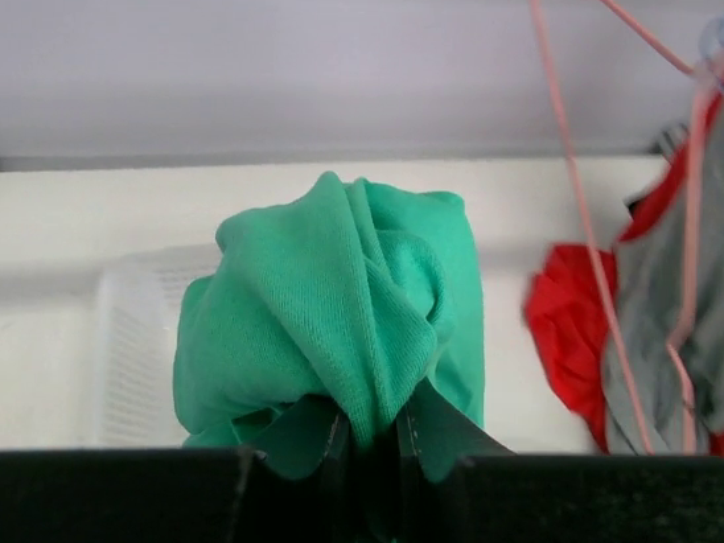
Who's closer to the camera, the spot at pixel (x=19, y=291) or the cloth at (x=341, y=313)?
The cloth at (x=341, y=313)

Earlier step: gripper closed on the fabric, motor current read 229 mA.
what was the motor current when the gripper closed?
It was 229 mA.

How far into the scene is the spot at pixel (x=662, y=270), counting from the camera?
55.6 cm

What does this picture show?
A dark gripper is holding a bunched-up green cloth over a white surface.

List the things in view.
Green cloth, black gripper, white perforated basket, red and grey fabric, and pink cords.

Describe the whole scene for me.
A crumpled green fabric is pinched in a black gripper at the bottom of the view. Behind it is a white surface with a pale perforated basket on the left. On the right there's red and grey fabric with pink cords running past it.

